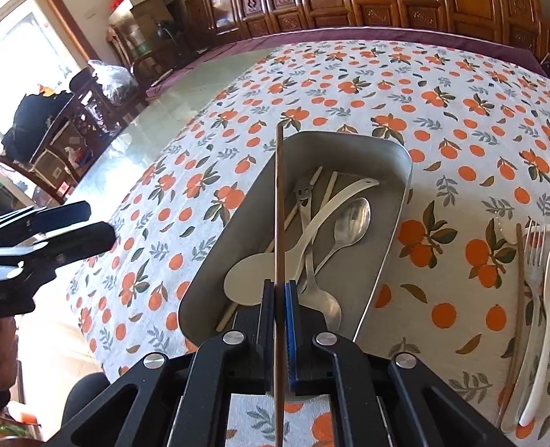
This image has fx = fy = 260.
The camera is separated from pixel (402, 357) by 64 mm.
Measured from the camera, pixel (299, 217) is 245 mm away.
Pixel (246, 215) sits 214 mm from the camera.
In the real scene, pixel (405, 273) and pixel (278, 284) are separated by 123 mm, point to point.
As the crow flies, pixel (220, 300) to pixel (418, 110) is 333 mm.
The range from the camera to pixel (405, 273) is 182 mm.
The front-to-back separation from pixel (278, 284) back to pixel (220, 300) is 88 mm.
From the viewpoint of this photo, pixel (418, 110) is 280 mm away.
